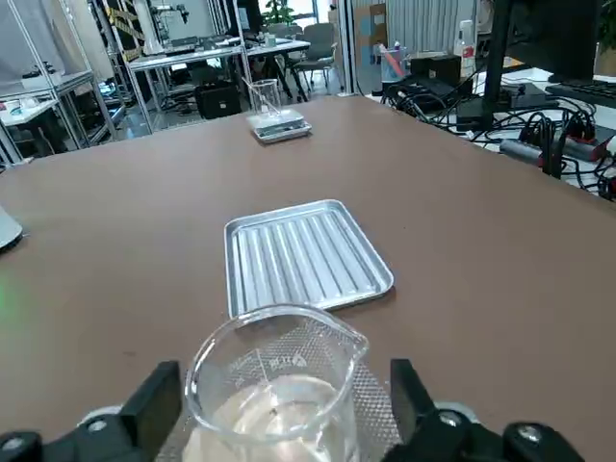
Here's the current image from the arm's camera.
The spot at pixel (346,256) and the spot at pixel (302,310) differ in depth, and the closer of them is the spot at pixel (302,310).
Measured point to point, the spot at pixel (537,241) and the spot at pixel (67,373) are 59 cm apart.
For the spot at pixel (67,373) versus the spot at pixel (537,241), the deeper object is the spot at pixel (537,241).
The spot at pixel (302,310) lies at a distance from the spot at pixel (346,256) of about 17 cm.
